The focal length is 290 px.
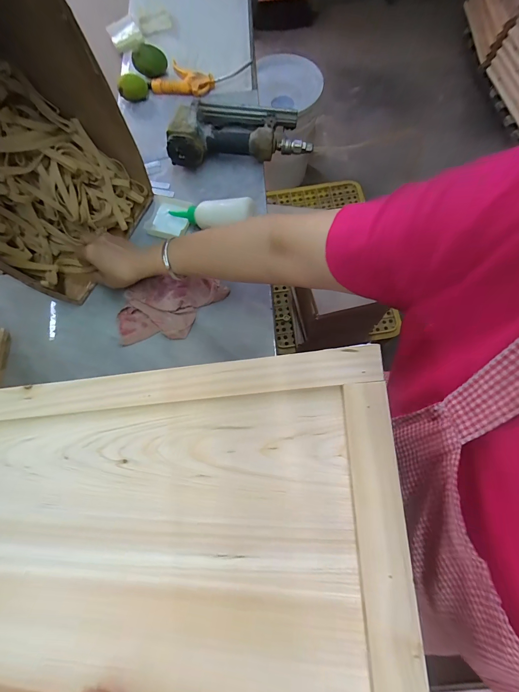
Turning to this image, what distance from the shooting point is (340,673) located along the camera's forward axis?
169 millimetres

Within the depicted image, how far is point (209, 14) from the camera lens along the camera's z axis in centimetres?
80.1

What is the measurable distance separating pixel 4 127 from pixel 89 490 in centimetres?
49.0

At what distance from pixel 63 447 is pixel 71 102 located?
1.607 ft

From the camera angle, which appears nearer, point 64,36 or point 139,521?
point 139,521

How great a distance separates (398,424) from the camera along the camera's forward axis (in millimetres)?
270

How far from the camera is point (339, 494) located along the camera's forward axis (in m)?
0.19

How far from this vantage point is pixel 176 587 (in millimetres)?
195

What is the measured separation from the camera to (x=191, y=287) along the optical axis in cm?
49.4

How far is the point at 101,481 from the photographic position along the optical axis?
0.726 feet

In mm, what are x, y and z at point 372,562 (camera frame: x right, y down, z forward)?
(69, 133, 178)

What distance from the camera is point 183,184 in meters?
0.56

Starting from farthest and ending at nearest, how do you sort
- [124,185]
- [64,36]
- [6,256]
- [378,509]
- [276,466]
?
[124,185], [6,256], [64,36], [276,466], [378,509]

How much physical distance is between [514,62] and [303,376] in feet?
6.56

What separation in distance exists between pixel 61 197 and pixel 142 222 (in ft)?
0.40

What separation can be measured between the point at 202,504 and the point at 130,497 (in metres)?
0.06

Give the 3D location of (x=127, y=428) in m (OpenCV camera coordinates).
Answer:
(-0.104, 0.064, 0.228)

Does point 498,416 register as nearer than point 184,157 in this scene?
Yes

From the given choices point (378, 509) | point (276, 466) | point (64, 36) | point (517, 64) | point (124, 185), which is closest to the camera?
point (378, 509)

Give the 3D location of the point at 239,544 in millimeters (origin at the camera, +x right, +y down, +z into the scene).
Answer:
(-14, 134, 196)

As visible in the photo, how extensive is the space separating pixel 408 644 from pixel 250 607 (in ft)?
0.30

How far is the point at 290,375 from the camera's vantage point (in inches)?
8.25
